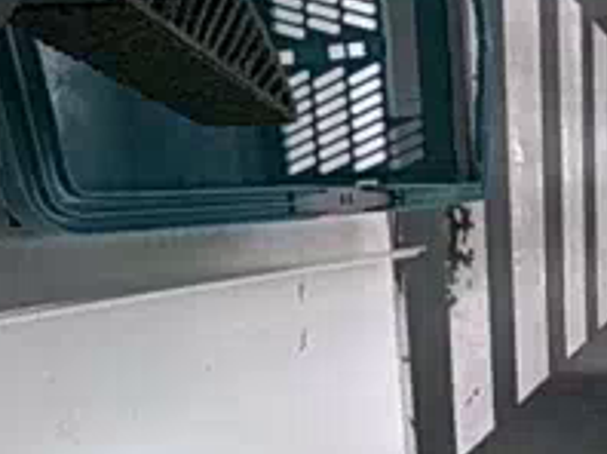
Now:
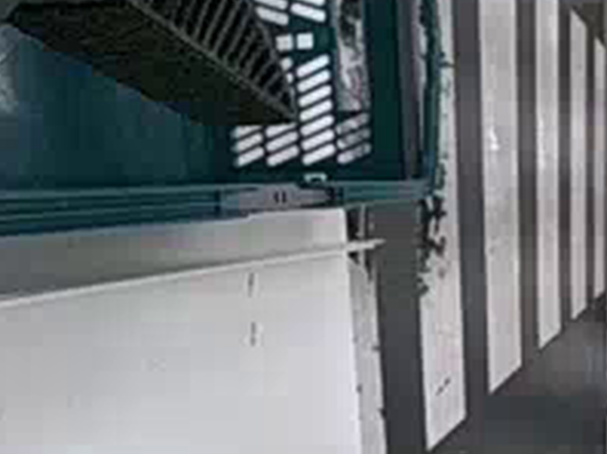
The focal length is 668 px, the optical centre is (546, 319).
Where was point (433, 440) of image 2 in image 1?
[463, 451]
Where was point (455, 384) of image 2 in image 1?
[484, 395]
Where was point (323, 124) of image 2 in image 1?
[375, 130]
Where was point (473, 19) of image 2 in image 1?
[498, 33]
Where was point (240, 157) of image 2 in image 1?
[292, 166]
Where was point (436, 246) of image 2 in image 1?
[464, 258]
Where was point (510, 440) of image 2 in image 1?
[538, 451]
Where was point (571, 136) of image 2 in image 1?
[595, 147]
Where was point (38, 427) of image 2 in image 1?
[104, 431]
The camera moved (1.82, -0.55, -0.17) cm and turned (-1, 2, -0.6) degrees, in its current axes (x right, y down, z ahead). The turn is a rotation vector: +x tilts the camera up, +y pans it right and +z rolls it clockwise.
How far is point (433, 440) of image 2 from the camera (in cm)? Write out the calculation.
Match in image 1: (463, 451)
Lens distortion: small
Corrected for the turn = (463, 451) rotated by (1, -2, 0.6) degrees = (438, 439)
Parallax in x = 438 - 433 = 5 px, too small to triangulate
Estimated depth ≈ 267.3 cm
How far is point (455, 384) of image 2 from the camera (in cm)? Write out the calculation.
Match in image 1: (484, 395)
Lens distortion: small
Corrected for the turn = (484, 395) rotated by (1, -2, 0.6) degrees = (460, 383)
Parallax in x = 460 - 455 = 5 px, too small to triangulate
Estimated depth ≈ 288.9 cm
